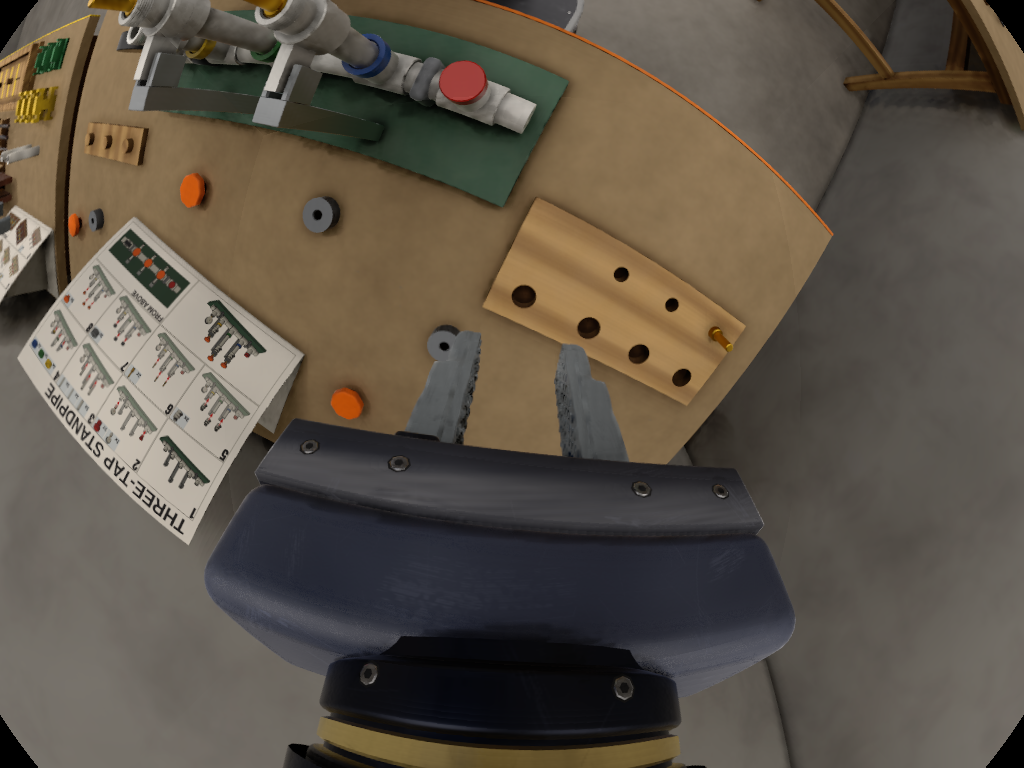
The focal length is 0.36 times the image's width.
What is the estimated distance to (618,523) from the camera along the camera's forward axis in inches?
2.52

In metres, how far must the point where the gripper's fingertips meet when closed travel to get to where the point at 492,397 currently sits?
0.315

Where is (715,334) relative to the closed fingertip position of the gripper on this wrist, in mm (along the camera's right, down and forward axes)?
(233, -46, 216)

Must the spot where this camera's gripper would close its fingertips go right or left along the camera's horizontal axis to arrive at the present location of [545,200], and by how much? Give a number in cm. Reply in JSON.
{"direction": "right", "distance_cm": 3.1}

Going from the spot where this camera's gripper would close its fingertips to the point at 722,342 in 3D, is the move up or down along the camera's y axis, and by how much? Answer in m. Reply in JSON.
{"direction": "up", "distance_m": 0.034}

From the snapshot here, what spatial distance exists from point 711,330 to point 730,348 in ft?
0.130

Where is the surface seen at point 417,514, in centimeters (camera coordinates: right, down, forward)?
(-1.7, 2.4, 6.3)

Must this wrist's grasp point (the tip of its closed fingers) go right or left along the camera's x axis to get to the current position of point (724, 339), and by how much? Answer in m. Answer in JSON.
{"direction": "right", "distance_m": 0.235}

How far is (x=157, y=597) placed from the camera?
0.859 feet

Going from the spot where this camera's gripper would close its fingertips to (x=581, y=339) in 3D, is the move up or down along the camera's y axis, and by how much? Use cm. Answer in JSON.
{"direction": "up", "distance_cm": 3.8}

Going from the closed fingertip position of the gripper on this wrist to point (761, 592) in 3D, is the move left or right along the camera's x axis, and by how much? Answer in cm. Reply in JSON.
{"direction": "right", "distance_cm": 4.3}

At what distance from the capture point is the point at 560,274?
367 millimetres

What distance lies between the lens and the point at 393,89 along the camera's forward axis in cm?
24.5

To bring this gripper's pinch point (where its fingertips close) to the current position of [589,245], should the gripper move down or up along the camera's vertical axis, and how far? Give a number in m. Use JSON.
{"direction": "up", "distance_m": 0.128}

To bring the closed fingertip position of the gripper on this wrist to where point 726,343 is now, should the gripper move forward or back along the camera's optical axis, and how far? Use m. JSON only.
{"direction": "forward", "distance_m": 0.193}

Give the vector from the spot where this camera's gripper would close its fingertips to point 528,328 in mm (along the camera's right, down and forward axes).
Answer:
(16, -53, 260)

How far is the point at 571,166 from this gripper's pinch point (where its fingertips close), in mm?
271

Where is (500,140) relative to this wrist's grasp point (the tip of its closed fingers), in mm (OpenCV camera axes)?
(-14, -222, 137)
